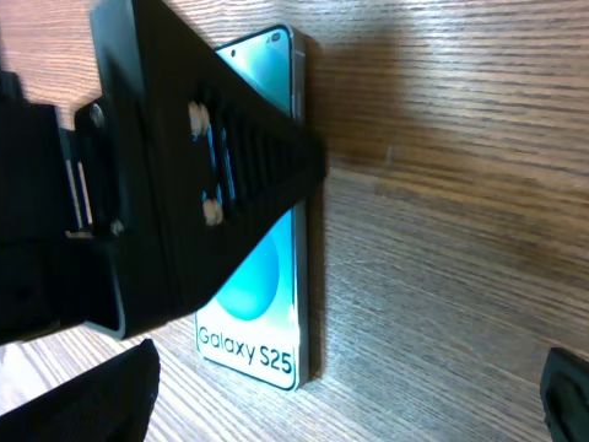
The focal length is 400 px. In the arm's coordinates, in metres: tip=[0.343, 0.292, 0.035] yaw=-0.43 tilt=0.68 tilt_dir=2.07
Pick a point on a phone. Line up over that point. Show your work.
Phone: pixel (252, 327)
Where the gripper would land: (427, 319)
Offset right in the image ≈ -0.077 m
Offset up in the image ≈ -0.014 m
Image right, in the arm's axes = (cos(yaw), sin(yaw)) = (cos(-0.43), sin(-0.43)) = (0.909, -0.417)
Image up, in the arm's axes = (-sin(yaw), cos(yaw)) = (0.417, 0.909)
Move = offset right * image right + offset up * image up = -0.077 * (0.909, -0.417) + (-0.014) * (0.417, 0.909) = (-0.076, 0.019) m
Goal = tip + move = (0.343, 0.292) + (-0.076, 0.019) = (0.267, 0.311) m
Length of the move = sqrt((-0.076)^2 + 0.019^2) = 0.078 m
Lined up already (within 0.02 m)? 0.078 >= 0.02, so no
